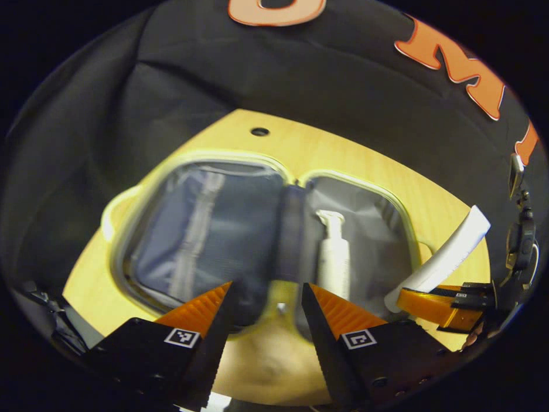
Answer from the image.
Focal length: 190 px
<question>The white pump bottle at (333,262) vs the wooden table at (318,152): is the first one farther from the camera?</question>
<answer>Nope</answer>
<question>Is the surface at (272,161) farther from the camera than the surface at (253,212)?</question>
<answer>Yep</answer>
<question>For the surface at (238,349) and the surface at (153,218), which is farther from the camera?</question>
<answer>Probably the surface at (153,218).</answer>
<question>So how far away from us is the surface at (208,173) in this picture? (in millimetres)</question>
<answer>That's 327 millimetres.</answer>
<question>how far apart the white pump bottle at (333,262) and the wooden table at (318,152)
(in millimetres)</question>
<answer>About 378 millimetres.</answer>
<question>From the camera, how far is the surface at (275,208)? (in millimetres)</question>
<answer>It's 283 millimetres away.</answer>
